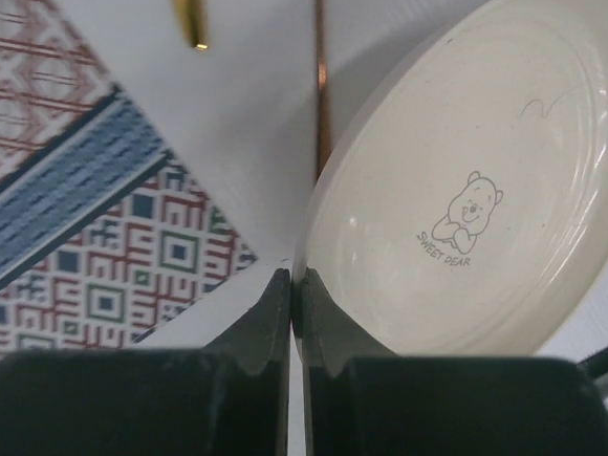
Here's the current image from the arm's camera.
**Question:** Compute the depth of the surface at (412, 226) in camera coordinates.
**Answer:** The surface at (412, 226) appears at a camera distance of 0.168 meters.

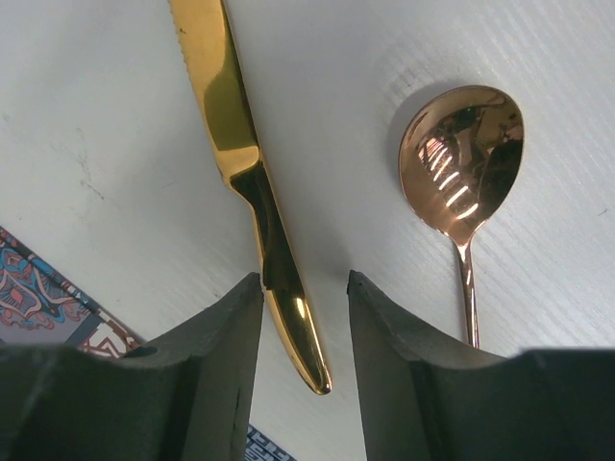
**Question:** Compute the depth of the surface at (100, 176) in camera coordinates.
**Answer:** The surface at (100, 176) appears at a camera distance of 0.150 meters.

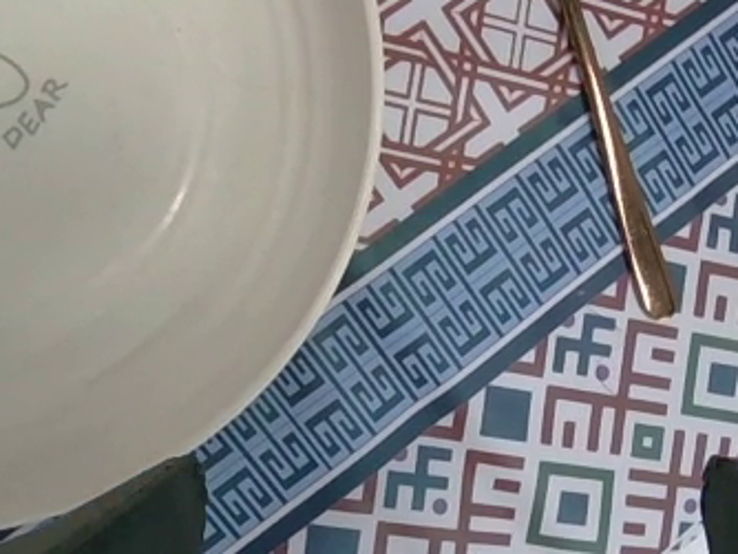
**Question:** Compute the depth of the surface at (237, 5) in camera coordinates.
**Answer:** The surface at (237, 5) appears at a camera distance of 0.225 meters.

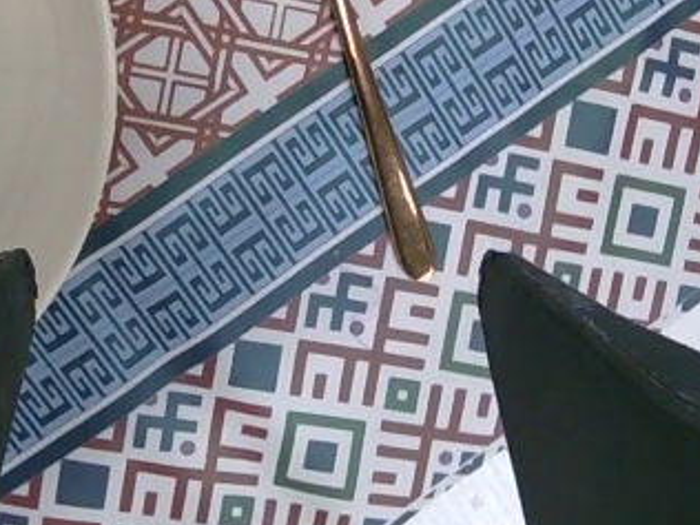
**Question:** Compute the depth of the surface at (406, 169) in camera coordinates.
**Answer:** The surface at (406, 169) appears at a camera distance of 0.261 meters.

